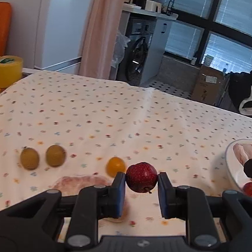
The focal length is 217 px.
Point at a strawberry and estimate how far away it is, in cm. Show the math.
Position in the image: (142, 177)
Endpoints: (141, 162), (141, 193)
Apparent size = 193 - 162 = 31 px
Real size ~ 2.3 cm
Distance = focal length * real size / apparent size = 217 * 2.3 / 31 = 16.1 cm
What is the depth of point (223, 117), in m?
0.53
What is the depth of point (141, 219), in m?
0.22
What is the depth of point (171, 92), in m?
2.60
